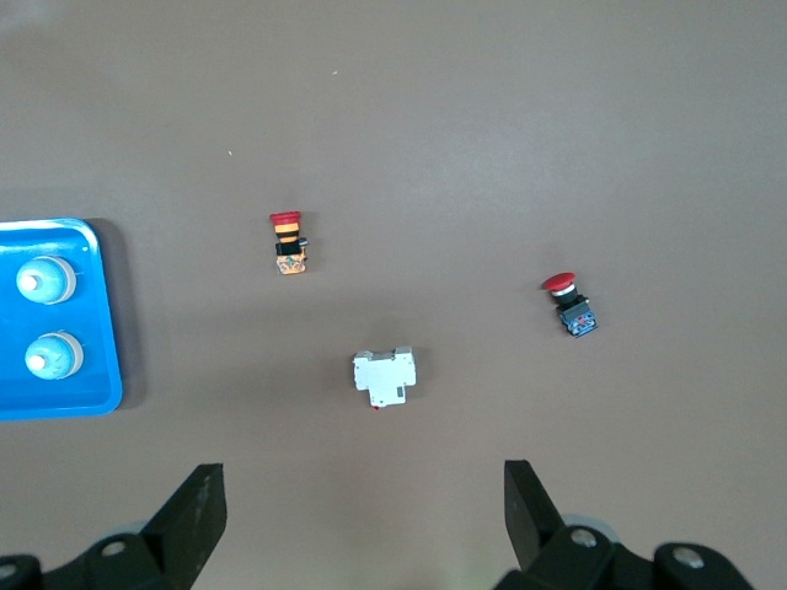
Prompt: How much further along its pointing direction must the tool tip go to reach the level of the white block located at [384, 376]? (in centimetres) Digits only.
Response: 43.6

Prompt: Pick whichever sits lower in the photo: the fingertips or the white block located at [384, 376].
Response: the fingertips

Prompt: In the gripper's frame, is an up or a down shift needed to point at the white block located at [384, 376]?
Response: down

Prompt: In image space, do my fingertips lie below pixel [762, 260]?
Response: yes

